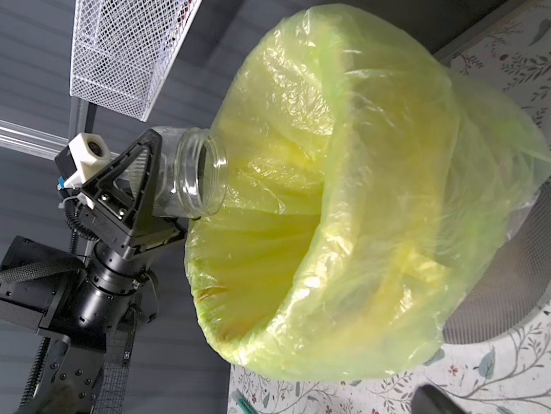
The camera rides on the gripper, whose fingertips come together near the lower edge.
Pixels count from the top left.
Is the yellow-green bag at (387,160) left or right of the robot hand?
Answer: Right
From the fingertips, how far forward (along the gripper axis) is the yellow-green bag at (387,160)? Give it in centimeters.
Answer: 10.7 cm
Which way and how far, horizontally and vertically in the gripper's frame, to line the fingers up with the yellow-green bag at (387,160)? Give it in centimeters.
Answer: 7.2 cm right and 2.9 cm up
